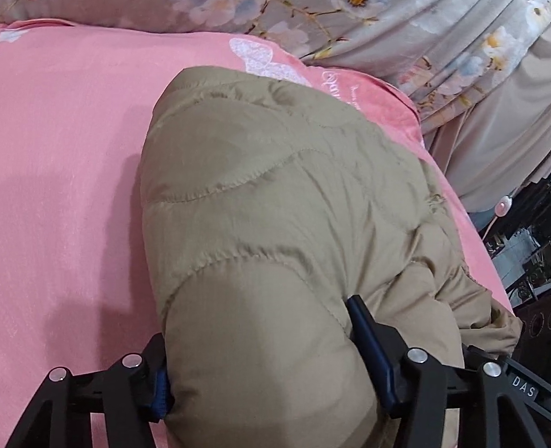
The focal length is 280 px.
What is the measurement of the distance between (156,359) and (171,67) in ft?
1.46

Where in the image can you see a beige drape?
[532, 119]

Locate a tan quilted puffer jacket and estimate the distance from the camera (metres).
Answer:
(272, 218), 0.100 metres

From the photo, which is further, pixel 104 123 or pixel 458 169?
pixel 458 169

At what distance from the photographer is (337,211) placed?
0.403ft

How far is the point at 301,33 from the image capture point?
587mm

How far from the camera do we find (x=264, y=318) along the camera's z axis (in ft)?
0.25

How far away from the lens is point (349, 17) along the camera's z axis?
1.786ft

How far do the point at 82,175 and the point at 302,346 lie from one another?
0.846 ft

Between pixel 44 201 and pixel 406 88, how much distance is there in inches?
37.27

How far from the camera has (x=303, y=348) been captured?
74mm

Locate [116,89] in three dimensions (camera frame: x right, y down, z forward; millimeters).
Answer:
(-224, -192, 310)

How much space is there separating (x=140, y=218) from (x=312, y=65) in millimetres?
668

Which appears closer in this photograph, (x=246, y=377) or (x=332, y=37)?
(x=246, y=377)

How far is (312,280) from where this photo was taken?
3.81 inches

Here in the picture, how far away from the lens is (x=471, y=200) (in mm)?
938

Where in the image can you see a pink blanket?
(26, 209)

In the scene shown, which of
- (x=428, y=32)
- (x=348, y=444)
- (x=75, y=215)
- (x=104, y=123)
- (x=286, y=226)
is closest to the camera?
(x=348, y=444)

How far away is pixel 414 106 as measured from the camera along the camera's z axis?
75.6cm

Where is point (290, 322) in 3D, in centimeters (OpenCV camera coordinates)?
(0.4, 2.9, 7.8)
